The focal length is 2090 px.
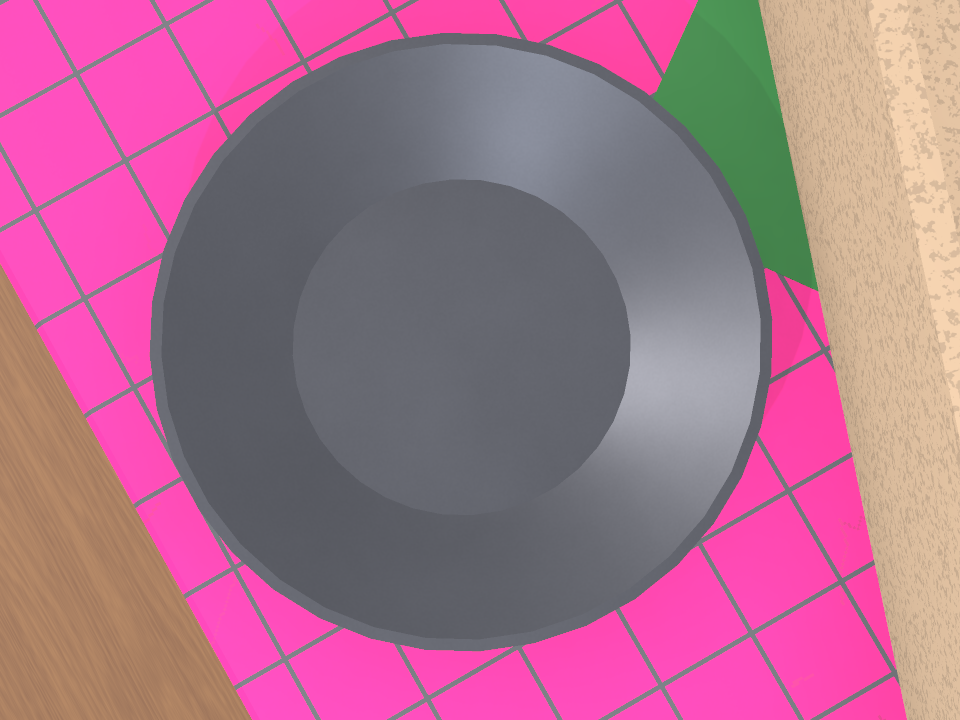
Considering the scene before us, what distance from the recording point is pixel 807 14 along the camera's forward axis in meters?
0.507

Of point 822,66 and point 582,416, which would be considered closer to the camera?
point 822,66

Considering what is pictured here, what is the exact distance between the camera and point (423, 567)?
540mm

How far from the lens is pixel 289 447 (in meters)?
0.547

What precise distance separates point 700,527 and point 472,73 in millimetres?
132

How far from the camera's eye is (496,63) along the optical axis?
1.787 ft

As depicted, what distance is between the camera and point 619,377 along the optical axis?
553mm

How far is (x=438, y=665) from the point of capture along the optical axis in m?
0.549

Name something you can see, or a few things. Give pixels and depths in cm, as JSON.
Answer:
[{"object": "plate", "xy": [461, 342], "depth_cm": 55.4}]

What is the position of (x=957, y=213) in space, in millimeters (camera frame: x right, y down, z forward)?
(127, -39, 559)

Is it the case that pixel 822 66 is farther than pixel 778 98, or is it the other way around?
pixel 778 98

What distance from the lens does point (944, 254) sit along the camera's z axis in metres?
0.439

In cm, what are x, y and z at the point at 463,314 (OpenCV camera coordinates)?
(-0.4, -1.2, 55.5)

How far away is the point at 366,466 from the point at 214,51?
12.0cm

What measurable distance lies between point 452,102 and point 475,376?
0.072m

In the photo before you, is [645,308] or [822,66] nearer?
[822,66]

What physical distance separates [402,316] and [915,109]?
0.164 m

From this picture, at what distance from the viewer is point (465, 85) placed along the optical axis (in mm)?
548
